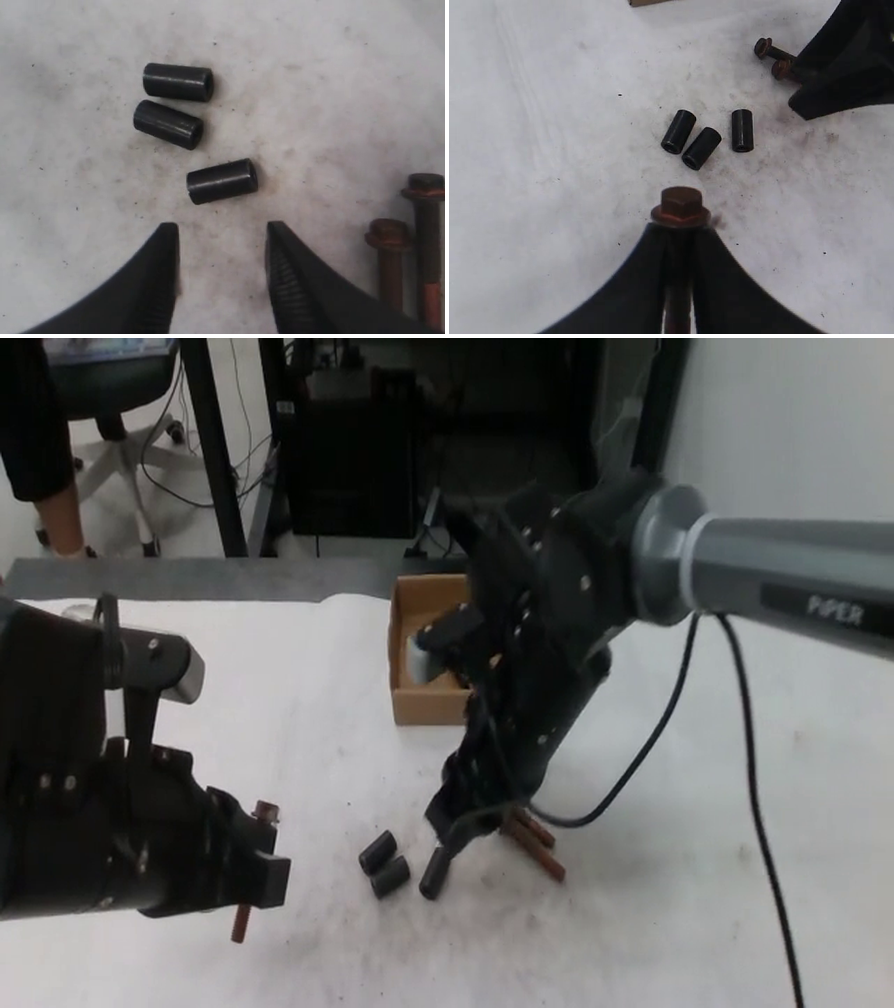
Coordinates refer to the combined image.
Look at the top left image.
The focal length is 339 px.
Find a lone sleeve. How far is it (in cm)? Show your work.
Pixel: (222, 181)
Endpoints: (218, 165), (226, 198)
Apparent span = sqrt((226 - 218)^2 + (198 - 165)^2) = 34 px
Real span ≈ 1.7 cm
Depth = focal length * real span / apparent span = 339 * 1.7 / 34 = 16.9 cm
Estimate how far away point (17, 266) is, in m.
0.218
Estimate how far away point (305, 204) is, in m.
0.173
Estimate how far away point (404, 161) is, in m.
0.161
